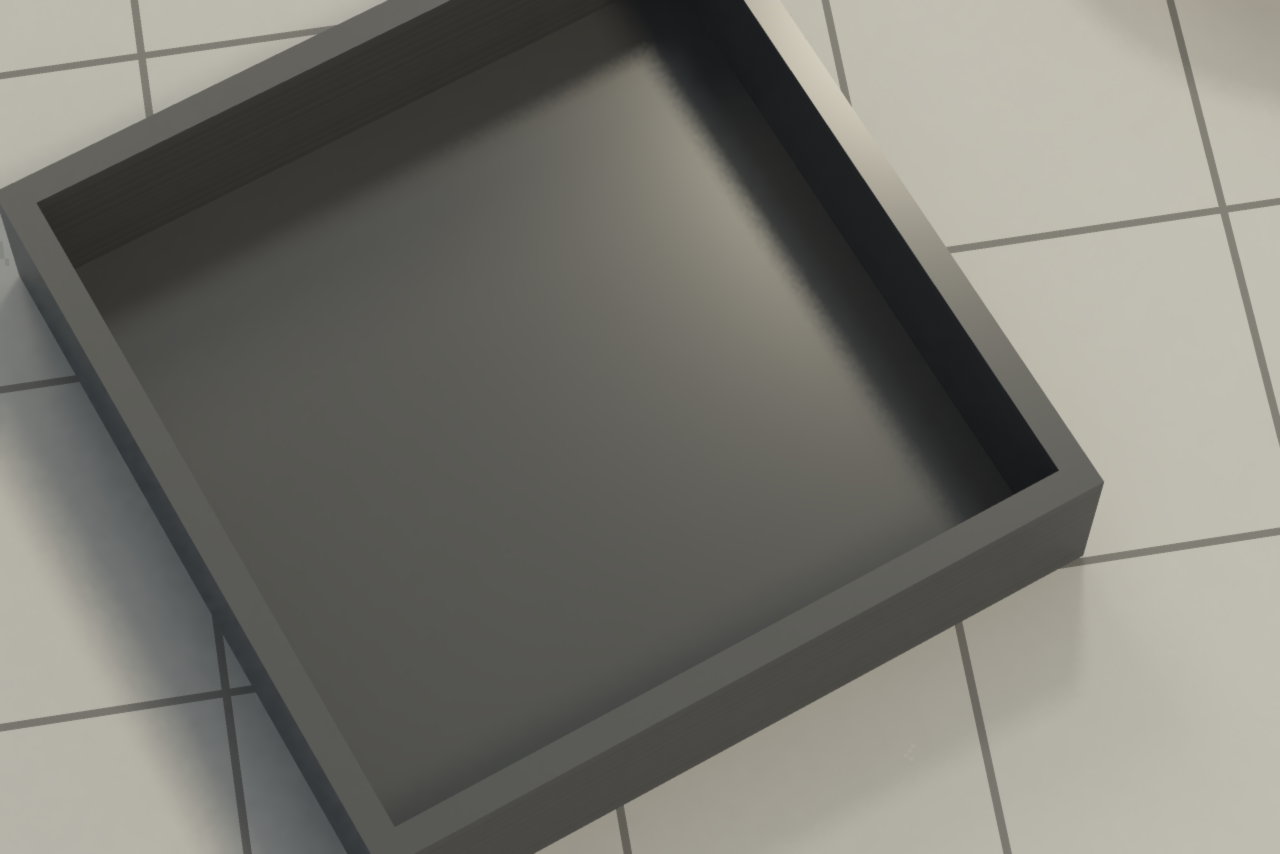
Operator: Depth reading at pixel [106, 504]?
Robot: Around 61.5 centimeters.
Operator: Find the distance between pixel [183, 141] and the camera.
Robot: I'd say 61.2 centimeters.
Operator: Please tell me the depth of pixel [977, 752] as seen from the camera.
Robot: Depth: 60.0 centimeters.
